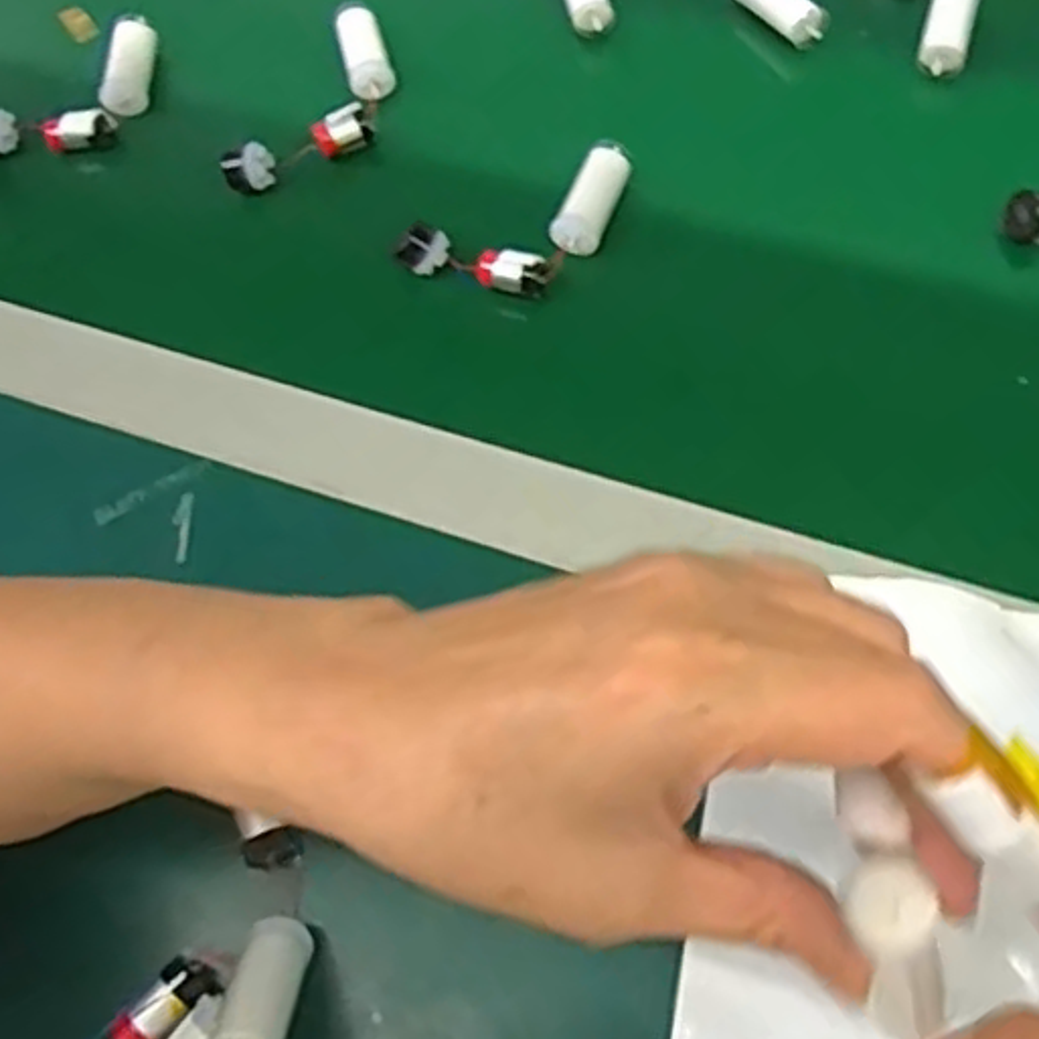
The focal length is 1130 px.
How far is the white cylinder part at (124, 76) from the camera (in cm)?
56.8
